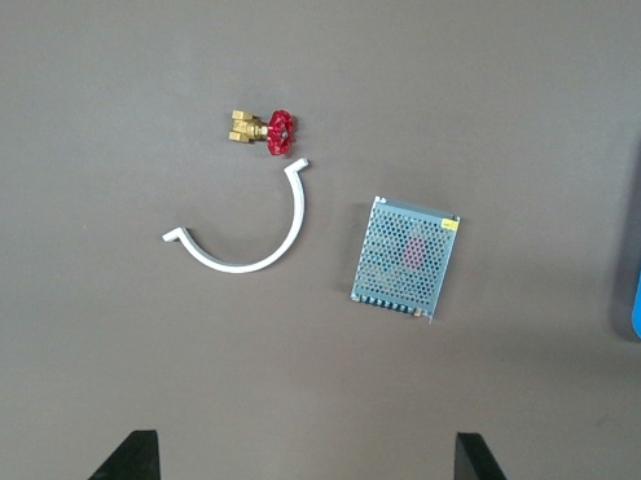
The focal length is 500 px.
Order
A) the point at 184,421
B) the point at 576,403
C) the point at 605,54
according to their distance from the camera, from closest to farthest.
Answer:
1. the point at 605,54
2. the point at 576,403
3. the point at 184,421

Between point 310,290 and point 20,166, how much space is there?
0.401 metres

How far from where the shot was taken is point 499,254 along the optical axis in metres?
0.600

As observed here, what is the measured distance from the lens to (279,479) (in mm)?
662

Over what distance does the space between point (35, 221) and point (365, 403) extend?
1.596 ft

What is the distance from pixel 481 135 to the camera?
58.8cm

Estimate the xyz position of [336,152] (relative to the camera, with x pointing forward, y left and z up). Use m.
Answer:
(0.609, -0.019, 0.105)

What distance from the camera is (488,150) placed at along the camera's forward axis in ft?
1.932

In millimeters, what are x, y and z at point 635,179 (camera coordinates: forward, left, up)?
(574, -368, 71)

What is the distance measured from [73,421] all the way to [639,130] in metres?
0.809

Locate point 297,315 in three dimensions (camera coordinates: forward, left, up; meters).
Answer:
(0.636, 0.029, -0.096)

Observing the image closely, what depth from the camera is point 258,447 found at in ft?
2.166

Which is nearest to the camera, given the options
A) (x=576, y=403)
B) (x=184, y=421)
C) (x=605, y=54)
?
(x=605, y=54)

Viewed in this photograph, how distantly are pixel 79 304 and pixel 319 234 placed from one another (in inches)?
13.04

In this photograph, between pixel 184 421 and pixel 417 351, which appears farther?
pixel 184 421

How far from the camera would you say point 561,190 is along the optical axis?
23.01 inches

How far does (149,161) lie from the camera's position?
2.082 ft

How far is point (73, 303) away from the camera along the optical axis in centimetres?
66.6

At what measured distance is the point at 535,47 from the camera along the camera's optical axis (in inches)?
22.52

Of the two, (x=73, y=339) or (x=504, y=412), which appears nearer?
(x=504, y=412)

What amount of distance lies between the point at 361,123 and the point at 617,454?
1.735 ft

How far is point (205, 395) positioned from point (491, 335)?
37.9cm

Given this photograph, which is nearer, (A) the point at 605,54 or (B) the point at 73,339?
(A) the point at 605,54
